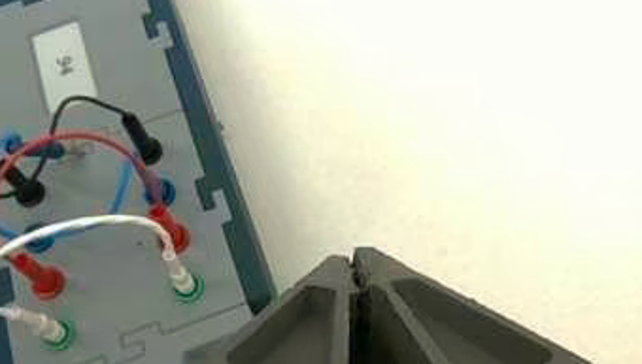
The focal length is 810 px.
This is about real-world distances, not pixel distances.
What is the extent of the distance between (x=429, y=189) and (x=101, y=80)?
7.24 inches

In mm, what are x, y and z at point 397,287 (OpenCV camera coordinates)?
(11, 15, 119)

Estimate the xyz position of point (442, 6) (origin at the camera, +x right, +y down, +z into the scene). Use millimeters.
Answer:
(75, -109, 493)

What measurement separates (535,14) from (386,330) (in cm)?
41.1

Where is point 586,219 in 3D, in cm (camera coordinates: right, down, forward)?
(14.0, 2.0, 42.9)

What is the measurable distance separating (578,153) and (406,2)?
0.461ft

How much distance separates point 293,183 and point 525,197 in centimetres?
12.7

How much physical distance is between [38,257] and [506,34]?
0.294 meters

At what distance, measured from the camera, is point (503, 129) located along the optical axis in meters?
0.455

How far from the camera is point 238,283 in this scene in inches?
13.36

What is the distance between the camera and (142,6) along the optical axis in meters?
0.406

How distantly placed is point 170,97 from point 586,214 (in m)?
0.225

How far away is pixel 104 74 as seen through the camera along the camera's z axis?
1.284 feet

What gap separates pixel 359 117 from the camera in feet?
1.528

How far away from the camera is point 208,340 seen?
1.082 feet

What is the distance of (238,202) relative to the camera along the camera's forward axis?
14.02 inches

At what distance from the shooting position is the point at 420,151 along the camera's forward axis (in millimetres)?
454

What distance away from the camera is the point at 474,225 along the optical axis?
0.433 meters
